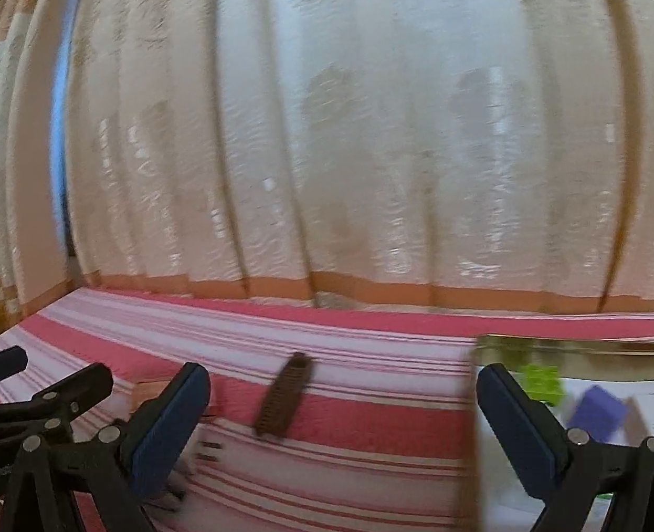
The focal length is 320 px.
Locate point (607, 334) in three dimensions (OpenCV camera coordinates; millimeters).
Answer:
(359, 88, 291)

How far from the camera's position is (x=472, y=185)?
0.338 m

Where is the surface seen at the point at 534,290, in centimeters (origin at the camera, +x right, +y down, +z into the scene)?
(27.2, 3.2, 36.0)

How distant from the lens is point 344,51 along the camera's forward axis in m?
0.312

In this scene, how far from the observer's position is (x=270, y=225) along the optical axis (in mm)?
388

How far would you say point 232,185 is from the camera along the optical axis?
1.218 ft

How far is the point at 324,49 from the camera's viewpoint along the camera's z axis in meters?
0.327

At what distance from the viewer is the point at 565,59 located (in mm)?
257

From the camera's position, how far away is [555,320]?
13.57 inches

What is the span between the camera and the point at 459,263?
37.5 centimetres

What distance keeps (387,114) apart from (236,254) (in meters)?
0.259

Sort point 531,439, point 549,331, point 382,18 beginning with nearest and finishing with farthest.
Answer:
1. point 531,439
2. point 382,18
3. point 549,331

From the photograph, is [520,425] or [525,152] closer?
[520,425]

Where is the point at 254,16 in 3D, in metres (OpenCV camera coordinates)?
(-0.092, -0.303, 0.298)

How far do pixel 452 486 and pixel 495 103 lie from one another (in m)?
0.367

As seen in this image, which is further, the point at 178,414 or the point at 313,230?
the point at 313,230

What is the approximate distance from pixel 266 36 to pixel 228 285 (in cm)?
33.9

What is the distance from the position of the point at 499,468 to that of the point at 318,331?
248 millimetres

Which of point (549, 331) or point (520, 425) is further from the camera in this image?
point (549, 331)

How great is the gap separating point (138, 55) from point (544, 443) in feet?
1.872

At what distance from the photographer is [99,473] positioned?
0.047m

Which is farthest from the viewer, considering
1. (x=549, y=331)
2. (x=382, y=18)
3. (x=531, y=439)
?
(x=549, y=331)

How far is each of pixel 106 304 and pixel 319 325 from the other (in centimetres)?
35.5
